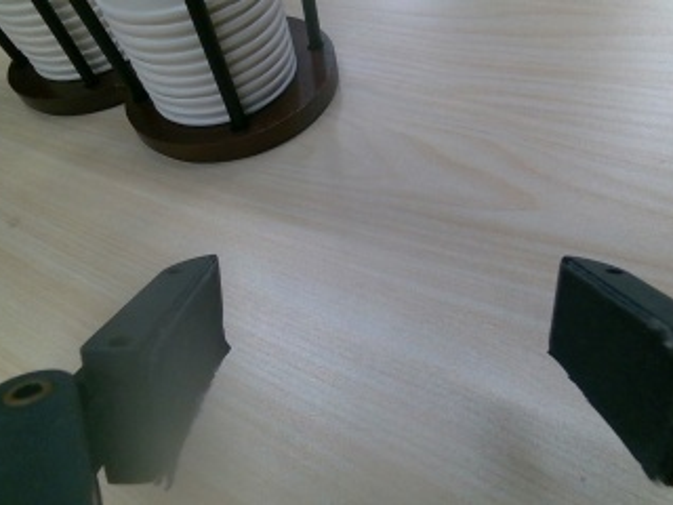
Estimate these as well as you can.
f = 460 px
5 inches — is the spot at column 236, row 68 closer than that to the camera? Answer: no
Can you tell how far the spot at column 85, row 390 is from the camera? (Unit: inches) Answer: 2.5 inches
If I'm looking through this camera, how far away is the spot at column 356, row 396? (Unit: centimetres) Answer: 13.8 centimetres
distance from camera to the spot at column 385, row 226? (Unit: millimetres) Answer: 172 millimetres
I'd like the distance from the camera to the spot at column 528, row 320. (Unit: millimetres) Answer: 142 millimetres
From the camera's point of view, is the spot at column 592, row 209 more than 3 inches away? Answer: yes
